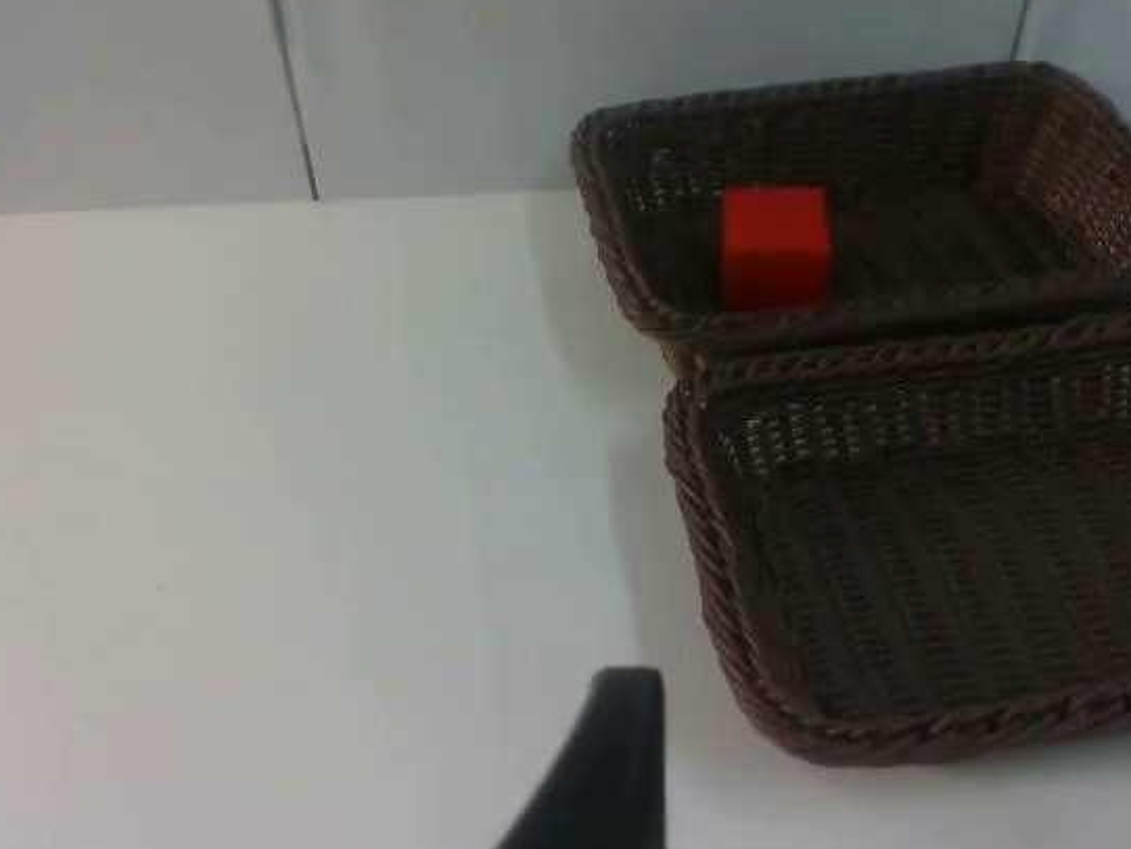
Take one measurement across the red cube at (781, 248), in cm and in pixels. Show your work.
True span ≈ 4.9 cm
Edges: (724, 248), (828, 248)
Apparent span = 828 - 724 = 104 px
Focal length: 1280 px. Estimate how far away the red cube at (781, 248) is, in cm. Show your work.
Depth = focal length × true span / apparent span = 1280 × 4.9 / 104 = 60.3 cm
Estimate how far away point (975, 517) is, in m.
0.55
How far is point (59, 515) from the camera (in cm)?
56.5
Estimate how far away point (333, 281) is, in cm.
68.7
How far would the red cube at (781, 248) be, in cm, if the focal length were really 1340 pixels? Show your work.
Depth = focal length × true span / apparent span = 1340 × 4.9 / 104 = 63.1 cm
